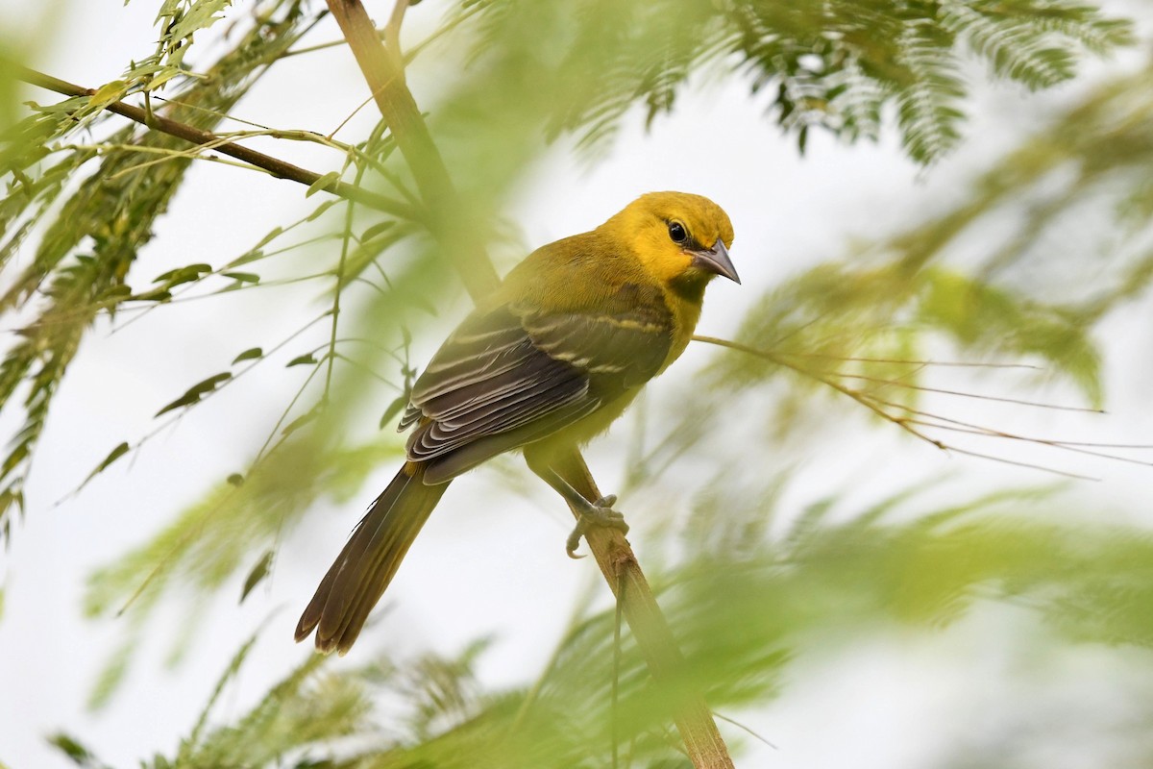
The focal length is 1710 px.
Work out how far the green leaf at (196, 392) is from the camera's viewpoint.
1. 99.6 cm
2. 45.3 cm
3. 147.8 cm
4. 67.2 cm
2

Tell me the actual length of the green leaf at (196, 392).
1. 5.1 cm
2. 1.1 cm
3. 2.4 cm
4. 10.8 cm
3

